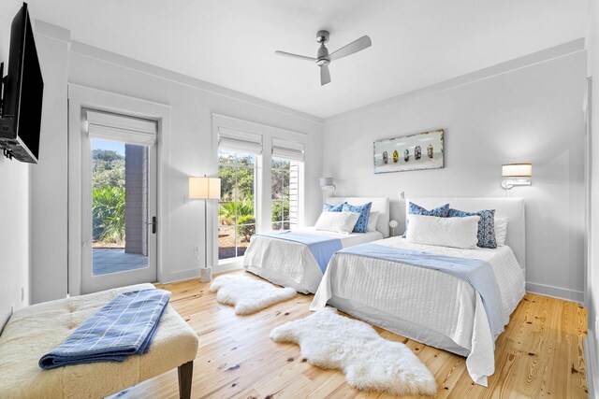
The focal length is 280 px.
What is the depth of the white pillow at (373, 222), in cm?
436.3
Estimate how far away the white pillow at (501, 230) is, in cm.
316.4
